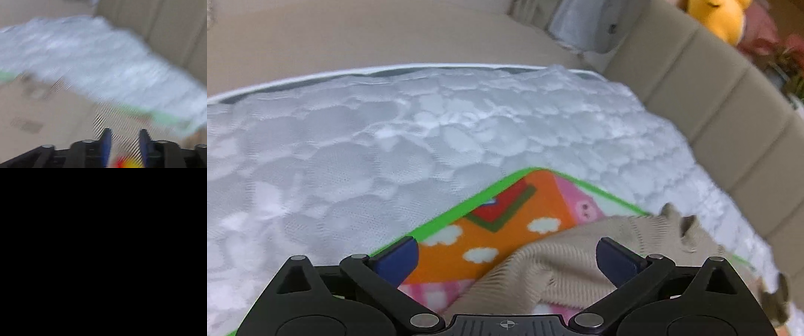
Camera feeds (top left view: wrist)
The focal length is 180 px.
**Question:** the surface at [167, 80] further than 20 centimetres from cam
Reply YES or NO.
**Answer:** YES

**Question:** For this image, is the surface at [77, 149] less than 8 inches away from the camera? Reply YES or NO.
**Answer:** YES

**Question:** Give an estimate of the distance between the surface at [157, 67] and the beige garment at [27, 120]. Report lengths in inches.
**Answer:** The direct distance between the surface at [157, 67] and the beige garment at [27, 120] works out to 16.8 inches.

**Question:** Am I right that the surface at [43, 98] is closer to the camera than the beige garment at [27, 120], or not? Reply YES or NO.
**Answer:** NO

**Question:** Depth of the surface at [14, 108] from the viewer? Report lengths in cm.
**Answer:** The camera sees the surface at [14, 108] at a depth of 28.8 centimetres.

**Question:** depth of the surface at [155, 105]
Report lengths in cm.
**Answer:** From the lens, the surface at [155, 105] is about 42.8 centimetres away.

